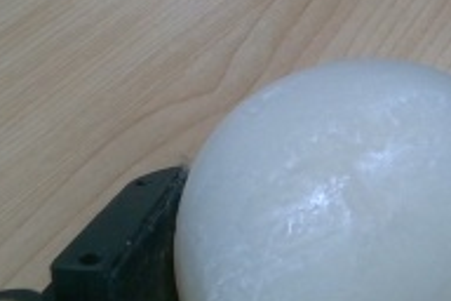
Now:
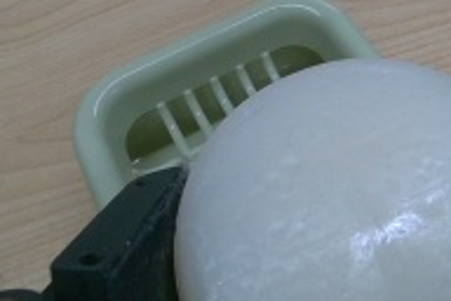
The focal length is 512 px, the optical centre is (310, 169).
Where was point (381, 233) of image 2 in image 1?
moved
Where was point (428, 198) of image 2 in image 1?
moved
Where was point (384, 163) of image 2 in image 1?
moved
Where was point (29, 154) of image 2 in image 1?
out of view
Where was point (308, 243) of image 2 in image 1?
moved
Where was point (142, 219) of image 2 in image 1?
on the gripper
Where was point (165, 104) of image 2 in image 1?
out of view
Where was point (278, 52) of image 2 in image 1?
out of view
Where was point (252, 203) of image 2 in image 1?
moved
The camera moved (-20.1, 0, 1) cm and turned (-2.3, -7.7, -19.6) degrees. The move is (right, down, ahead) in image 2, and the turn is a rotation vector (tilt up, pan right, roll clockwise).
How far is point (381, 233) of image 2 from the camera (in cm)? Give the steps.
In image 1: it moved, so can't triangulate
Depth by eye ≈ 6.8 cm
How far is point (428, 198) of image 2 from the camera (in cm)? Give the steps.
In image 1: it moved, so can't triangulate
Depth by eye ≈ 7.0 cm
